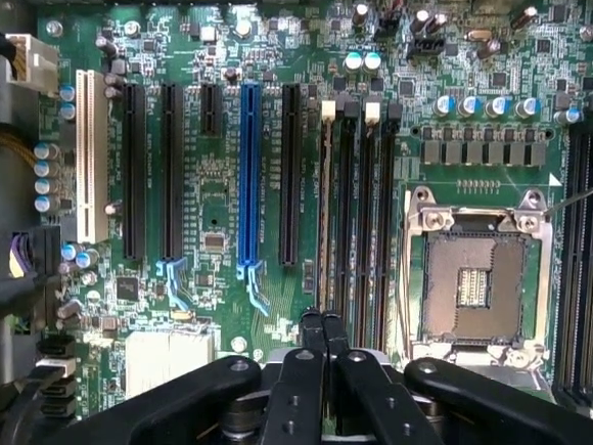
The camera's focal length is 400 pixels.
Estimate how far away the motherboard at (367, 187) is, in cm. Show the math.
Actual span: about 27.3 cm
Edge pixels: (37, 206), (567, 177)
Apparent span = sqrt((567 - 37)^2 + (206 - 177)^2) = 531 px
Depth = focal length * actual span / apparent span = 400 * 27.3 / 531 = 20.6 cm
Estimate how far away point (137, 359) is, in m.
0.210
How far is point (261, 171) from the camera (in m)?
0.210
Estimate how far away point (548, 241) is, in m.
0.203
